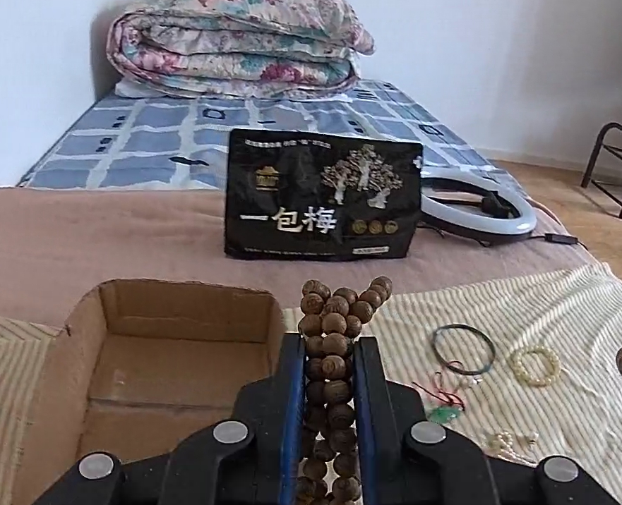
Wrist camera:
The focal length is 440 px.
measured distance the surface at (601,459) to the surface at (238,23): 118 cm
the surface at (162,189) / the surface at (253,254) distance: 23 cm
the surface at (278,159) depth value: 48 cm
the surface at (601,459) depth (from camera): 31 cm
